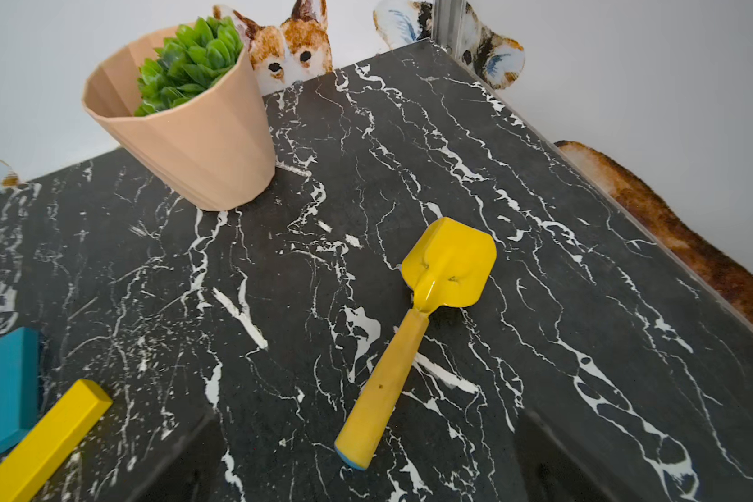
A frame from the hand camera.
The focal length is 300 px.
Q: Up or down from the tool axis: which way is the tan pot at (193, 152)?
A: up
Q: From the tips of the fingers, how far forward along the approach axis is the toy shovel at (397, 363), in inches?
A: 3.6
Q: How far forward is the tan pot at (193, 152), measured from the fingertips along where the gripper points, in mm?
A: 193
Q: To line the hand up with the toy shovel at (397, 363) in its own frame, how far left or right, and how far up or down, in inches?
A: 0.7 to the right; 2.8 down
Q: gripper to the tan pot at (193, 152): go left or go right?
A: left
